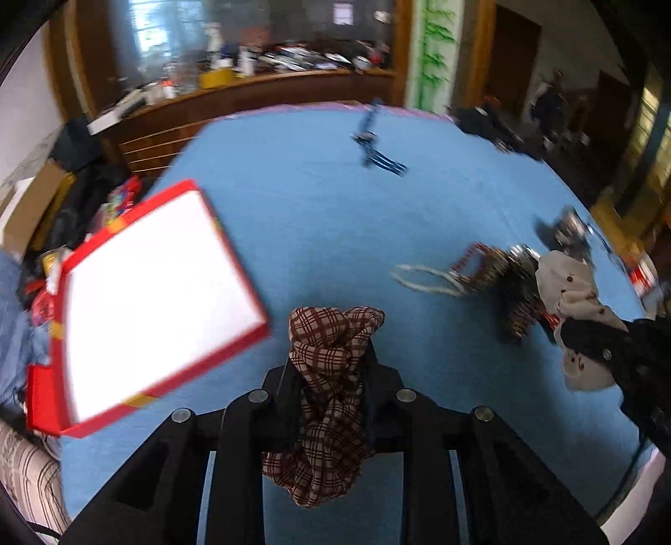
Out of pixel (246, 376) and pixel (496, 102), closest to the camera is pixel (246, 376).
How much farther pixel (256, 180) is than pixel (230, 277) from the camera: 10.8 centimetres.
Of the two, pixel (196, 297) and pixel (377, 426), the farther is pixel (196, 297).
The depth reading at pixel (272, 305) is 23.5 centimetres.
